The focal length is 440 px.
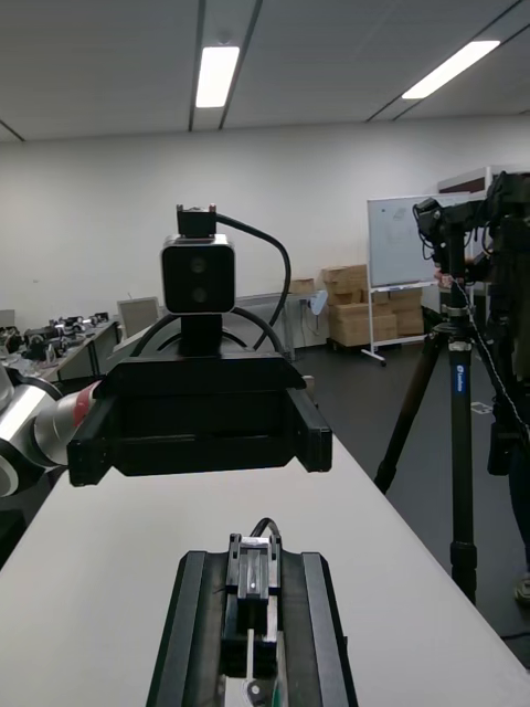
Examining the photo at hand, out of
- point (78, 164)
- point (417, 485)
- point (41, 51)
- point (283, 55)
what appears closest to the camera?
point (417, 485)

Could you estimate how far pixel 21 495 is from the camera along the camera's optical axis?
8.649 feet

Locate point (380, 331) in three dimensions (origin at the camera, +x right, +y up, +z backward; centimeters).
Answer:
(144.7, 27.2, -517.5)

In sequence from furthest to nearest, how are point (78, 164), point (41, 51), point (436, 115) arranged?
1. point (436, 115)
2. point (78, 164)
3. point (41, 51)

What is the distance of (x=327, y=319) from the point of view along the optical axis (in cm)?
566.8

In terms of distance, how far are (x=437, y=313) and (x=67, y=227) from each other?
4.644 m

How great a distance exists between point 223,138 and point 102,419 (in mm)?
5599

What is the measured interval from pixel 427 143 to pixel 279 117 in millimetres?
2013

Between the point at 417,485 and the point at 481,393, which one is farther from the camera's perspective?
the point at 481,393

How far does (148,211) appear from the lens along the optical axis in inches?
200.91

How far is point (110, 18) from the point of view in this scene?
2.974 m

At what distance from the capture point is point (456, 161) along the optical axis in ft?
18.510

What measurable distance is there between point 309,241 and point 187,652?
222.18 inches

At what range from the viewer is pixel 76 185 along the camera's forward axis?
16.275 feet

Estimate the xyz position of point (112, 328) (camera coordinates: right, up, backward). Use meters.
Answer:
(-1.737, 0.309, -5.133)

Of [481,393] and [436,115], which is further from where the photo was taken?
[436,115]

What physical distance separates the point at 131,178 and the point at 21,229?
4.578ft

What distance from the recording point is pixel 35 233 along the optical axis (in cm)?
497.7

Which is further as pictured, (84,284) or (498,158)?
(498,158)

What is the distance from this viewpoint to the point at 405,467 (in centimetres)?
250.4

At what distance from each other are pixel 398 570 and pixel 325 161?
5.476m

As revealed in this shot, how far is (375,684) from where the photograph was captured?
49.2cm

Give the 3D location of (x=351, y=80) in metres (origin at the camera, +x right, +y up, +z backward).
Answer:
(0.919, 2.723, -4.259)
